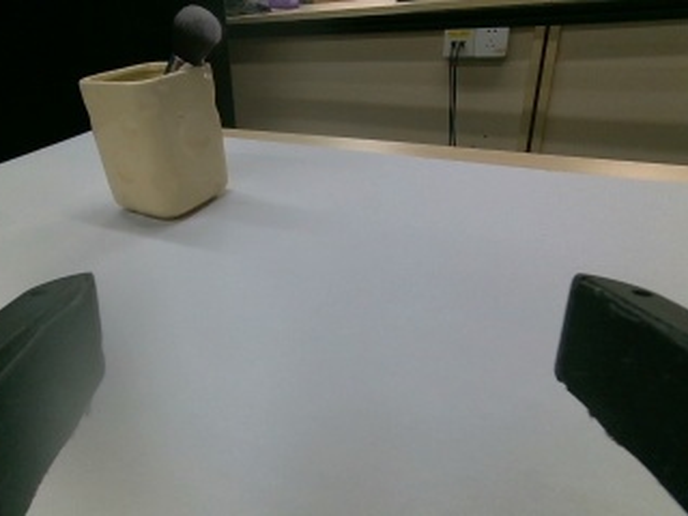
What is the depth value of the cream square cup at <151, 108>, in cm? 32.8
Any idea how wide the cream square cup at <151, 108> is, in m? 0.099
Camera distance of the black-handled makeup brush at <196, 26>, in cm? 33.5
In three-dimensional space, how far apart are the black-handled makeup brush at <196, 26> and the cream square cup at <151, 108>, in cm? 6.8
